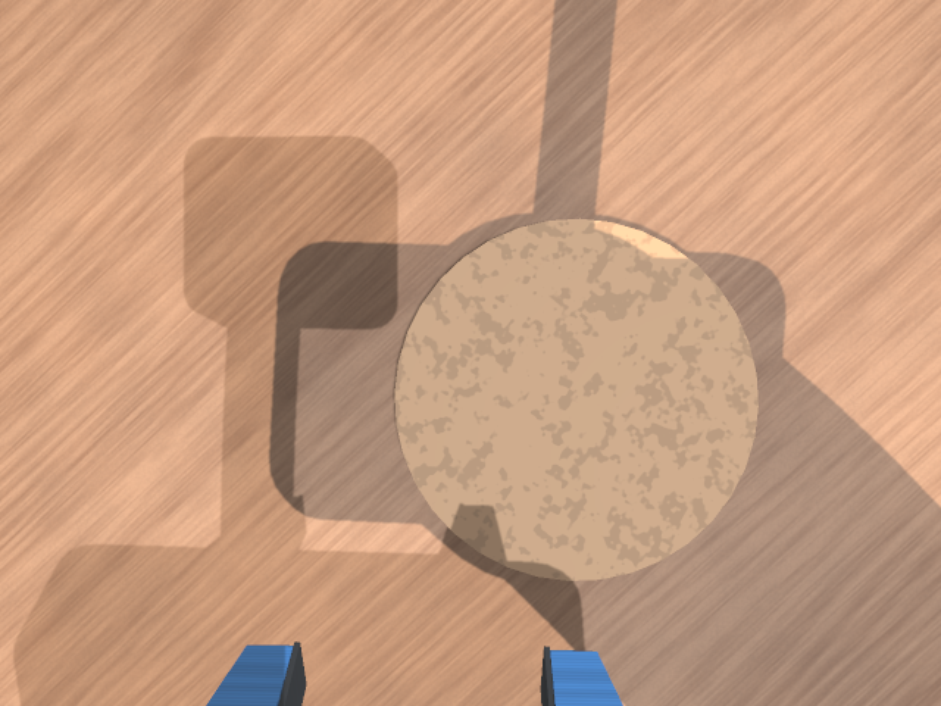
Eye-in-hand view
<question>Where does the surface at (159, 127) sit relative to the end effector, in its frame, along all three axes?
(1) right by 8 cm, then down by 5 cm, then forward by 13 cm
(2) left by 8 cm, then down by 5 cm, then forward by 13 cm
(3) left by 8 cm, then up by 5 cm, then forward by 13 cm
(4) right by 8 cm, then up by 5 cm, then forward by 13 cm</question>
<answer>(3) left by 8 cm, then up by 5 cm, then forward by 13 cm</answer>
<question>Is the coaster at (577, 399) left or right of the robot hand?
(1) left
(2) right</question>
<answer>(2) right</answer>
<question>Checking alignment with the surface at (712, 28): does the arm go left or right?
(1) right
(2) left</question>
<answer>(1) right</answer>
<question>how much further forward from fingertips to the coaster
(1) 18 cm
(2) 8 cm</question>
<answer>(2) 8 cm</answer>
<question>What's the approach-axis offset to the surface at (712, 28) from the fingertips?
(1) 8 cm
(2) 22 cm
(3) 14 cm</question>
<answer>(3) 14 cm</answer>
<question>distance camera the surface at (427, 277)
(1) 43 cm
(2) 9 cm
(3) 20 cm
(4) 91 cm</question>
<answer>(3) 20 cm</answer>
